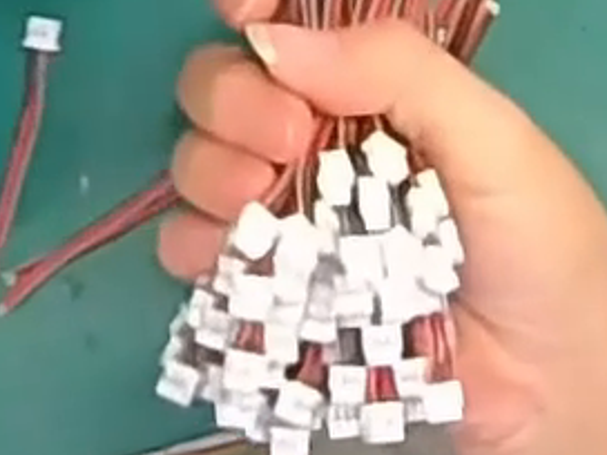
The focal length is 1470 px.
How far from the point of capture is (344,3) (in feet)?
0.981

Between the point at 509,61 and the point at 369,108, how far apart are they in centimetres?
12.3

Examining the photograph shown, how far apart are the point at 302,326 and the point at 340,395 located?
0.067 feet

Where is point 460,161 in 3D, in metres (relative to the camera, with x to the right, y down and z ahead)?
(0.031, -0.013, 0.289)

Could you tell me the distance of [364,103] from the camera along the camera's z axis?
0.928 ft

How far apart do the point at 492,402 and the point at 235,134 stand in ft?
0.266

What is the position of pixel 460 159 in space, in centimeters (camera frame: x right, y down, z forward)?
(3.1, -1.3, 28.9)

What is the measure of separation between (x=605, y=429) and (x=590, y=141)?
101 millimetres

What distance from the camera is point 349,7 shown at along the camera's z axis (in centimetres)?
30.1

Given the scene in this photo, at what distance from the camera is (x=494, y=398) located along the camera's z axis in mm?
311

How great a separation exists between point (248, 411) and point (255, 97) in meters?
0.065

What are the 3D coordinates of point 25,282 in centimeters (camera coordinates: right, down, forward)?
(-6.9, 1.4, 37.0)

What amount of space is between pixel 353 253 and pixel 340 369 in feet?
0.116

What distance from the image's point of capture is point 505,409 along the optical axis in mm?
312

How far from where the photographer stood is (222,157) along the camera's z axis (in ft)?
0.945

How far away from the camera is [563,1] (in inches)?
15.43

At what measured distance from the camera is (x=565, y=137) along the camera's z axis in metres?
0.392

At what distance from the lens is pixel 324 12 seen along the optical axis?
0.297 m
